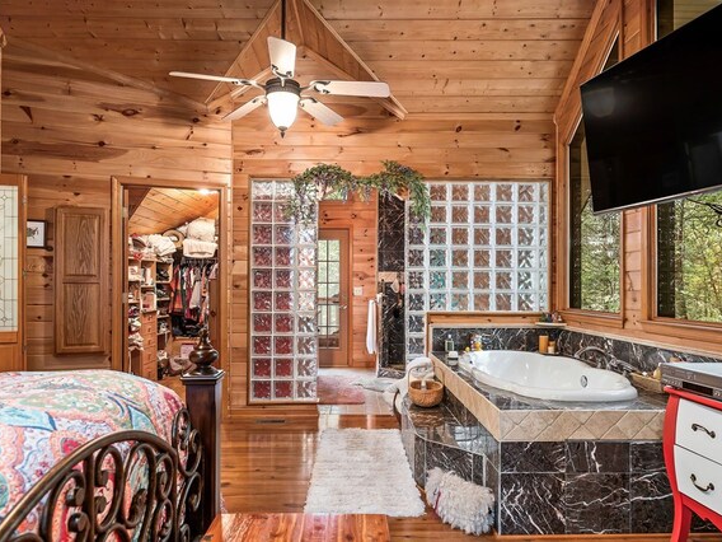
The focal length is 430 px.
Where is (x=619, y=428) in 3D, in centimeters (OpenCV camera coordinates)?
(130, 79, 219)

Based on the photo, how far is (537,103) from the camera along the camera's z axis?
406 cm

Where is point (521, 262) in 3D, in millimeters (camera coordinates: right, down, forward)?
(1538, -79, 4167)

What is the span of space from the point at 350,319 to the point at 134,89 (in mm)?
3983

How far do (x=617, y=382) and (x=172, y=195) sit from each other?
5024mm

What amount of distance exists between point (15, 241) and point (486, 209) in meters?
3.96

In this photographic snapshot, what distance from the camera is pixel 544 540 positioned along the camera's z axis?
7.17ft

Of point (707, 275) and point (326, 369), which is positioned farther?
point (326, 369)

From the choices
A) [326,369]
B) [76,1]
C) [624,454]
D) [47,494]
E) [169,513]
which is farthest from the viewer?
[326,369]

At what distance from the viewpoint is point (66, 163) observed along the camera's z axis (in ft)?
12.3

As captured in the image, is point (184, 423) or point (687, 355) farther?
point (687, 355)

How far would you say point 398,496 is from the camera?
8.40ft

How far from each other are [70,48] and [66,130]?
2.22 feet

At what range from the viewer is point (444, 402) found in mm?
3277

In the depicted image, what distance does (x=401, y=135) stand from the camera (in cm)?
414

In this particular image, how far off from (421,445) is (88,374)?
1.99m

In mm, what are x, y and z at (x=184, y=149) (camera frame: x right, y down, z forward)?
(-1621, -1117, 3976)

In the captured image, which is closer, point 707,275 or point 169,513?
point 169,513

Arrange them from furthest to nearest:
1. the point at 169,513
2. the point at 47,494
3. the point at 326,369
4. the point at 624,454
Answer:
the point at 326,369
the point at 624,454
the point at 169,513
the point at 47,494

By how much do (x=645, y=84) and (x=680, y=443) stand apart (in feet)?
5.88

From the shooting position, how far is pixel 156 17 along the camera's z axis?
346 centimetres

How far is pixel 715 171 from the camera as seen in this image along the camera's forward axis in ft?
6.48

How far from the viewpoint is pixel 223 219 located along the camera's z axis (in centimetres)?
404
